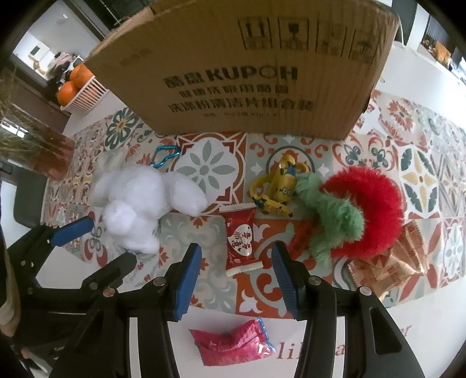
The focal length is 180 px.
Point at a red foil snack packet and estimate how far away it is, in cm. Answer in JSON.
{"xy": [238, 217], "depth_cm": 15.8}
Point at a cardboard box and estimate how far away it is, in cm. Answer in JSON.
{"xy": [298, 67], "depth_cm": 8.7}
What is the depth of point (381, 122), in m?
0.159
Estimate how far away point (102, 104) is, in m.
0.305
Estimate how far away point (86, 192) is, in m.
0.245
